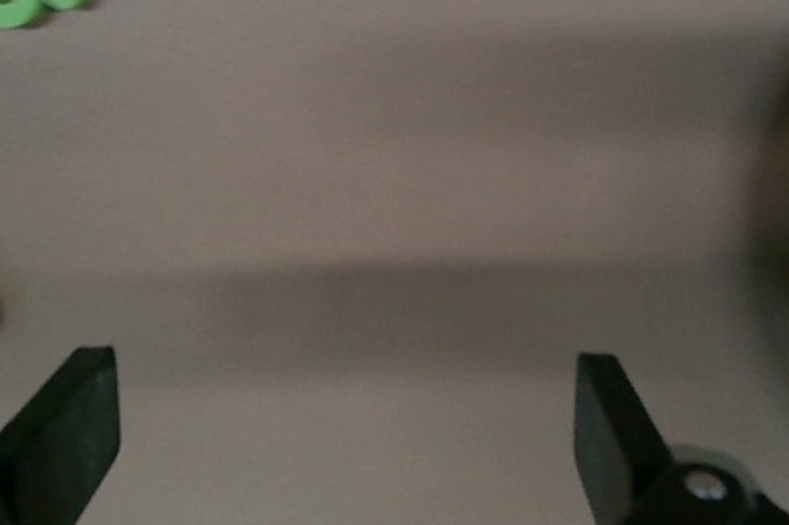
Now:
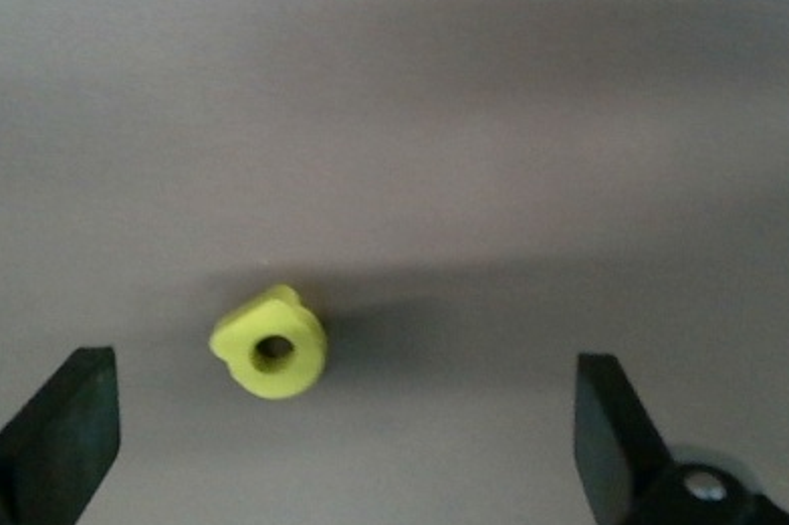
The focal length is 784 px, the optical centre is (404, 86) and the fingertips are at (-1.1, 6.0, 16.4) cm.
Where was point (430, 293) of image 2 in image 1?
[78, 281]
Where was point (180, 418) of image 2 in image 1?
out of view
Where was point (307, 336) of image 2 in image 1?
out of view
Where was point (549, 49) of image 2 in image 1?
[165, 92]
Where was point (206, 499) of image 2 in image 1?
out of view
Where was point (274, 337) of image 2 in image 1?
out of view
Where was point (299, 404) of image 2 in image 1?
out of view
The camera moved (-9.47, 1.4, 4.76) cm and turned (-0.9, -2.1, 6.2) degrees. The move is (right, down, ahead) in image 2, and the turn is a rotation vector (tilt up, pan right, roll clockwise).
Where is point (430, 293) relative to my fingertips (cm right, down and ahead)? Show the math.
Match in image 1: (78, 281)
Lens distortion: small
Corrected for the turn = (78, 281) rotated by (0.9, 2.1, -6.2) degrees = (134, 297)
Parallax in x = 134 - 430 = -296 px
Pixels from centre = 134 - 404 = -270 px
Depth = (focal length * move right - pixels from centre * move ahead) / parallax = (784 * (-9.47) - (-270) * 4.76) / (-296) = (-7424.48 - (-1285.2)) / (-296) = -6139.28 / (-296) = 20.7 cm
Right of the camera = (x - centre x) * depth / focal length = (430 - 404) * 20.7 / 784 = 0.7 cm
Down from the camera = (y - centre y) * depth / focal length = (293 - 86) * 20.7 / 784 = 5.5 cm
From the fingertips = (right, down, depth) - fingertips = (0.7, 5.5, 20.7) - (-1.1, 6.0, 16.4) = (1.8, -0.5, 4.3) cm
Between the fingers? no
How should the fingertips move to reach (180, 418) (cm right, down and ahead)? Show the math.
Match in image 1: out of view, so can't triangulate
Depth ≈ 20.8 cm
Right of the camera = (x - centre x) * depth / focal length = (180 - 404) * 20.8 / 784 = -5.9 cm
Down from the camera = (y - centre y) * depth / focal length = (418 - 86) * 20.8 / 784 = 8.8 cm
From the fingertips = (right, down, depth) - fingertips = (-5.9, 8.8, 20.8) - (-1.1, 6.0, 16.4) = (-4.8, 2.8, 4.4) cm
Between the fingers? no
